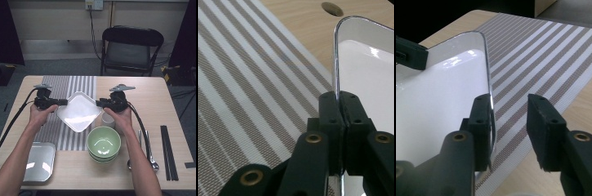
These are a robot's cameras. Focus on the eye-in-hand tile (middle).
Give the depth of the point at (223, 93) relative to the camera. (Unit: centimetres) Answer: 21 cm
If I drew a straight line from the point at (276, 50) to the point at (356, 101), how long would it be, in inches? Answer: 8 in
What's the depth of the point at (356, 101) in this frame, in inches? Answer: 3 in
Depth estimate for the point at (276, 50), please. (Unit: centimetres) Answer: 26 cm
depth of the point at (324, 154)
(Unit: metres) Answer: 0.06 m
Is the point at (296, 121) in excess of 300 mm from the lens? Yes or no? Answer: no
